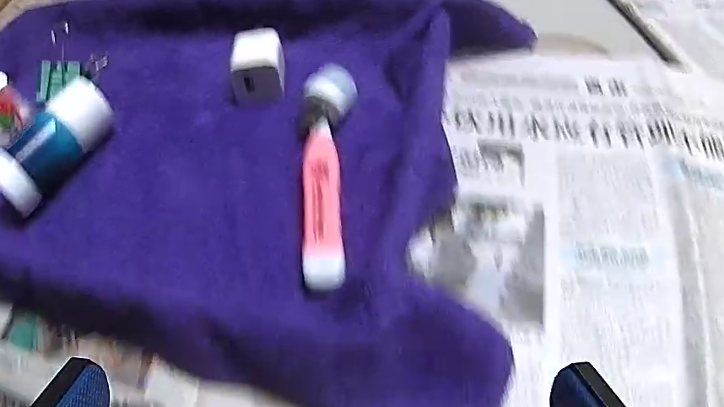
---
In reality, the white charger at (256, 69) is 2.8 centimetres wide.
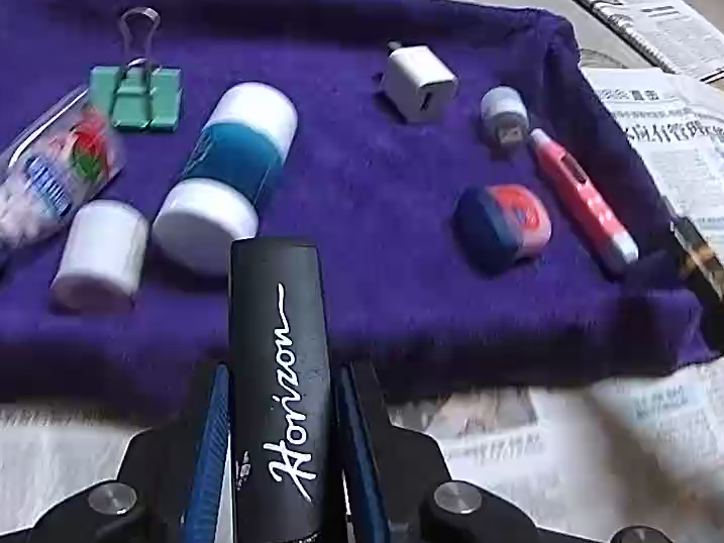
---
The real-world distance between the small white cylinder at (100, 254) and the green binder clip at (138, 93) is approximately 10.0 centimetres.
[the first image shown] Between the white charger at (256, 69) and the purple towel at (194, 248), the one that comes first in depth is the purple towel.
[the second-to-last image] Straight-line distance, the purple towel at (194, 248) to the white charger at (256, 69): 9.7 centimetres.
